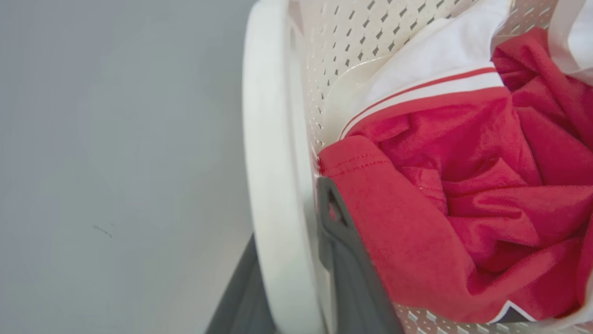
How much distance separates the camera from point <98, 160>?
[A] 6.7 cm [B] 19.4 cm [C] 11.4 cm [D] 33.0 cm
D
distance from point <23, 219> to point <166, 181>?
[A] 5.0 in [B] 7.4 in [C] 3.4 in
B
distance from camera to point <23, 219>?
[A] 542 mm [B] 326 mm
B
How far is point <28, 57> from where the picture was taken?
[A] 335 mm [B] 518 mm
A
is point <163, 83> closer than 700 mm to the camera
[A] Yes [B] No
A
